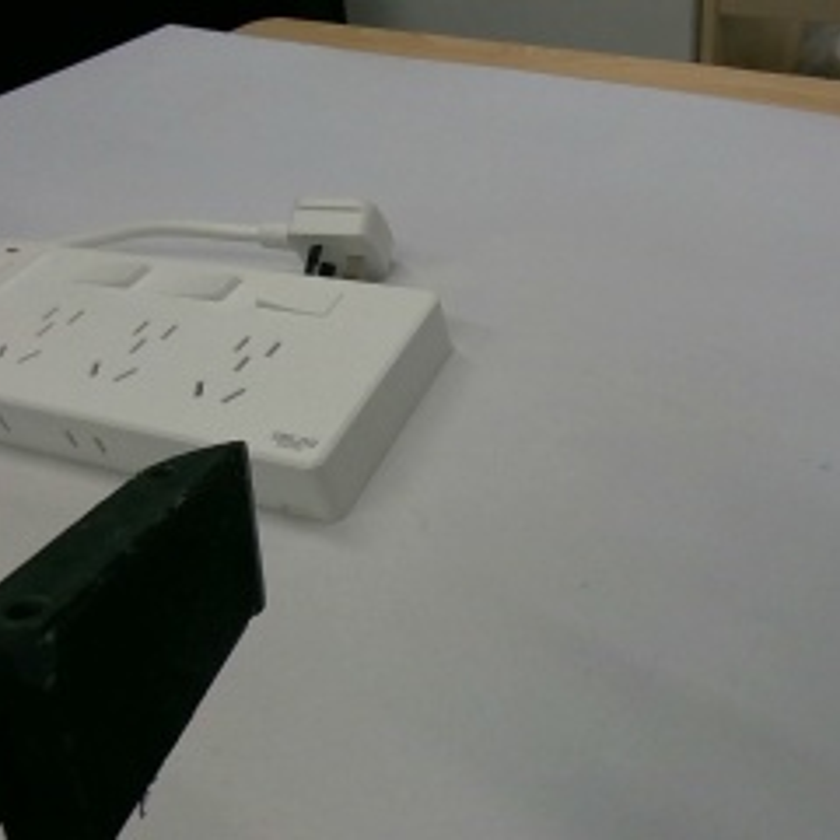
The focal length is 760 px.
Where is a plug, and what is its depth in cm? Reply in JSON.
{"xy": [337, 236], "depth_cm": 29.2}
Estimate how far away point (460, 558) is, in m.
0.212
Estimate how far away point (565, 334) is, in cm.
27.9
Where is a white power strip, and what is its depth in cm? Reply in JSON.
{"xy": [113, 358], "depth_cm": 25.5}
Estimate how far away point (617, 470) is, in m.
0.229
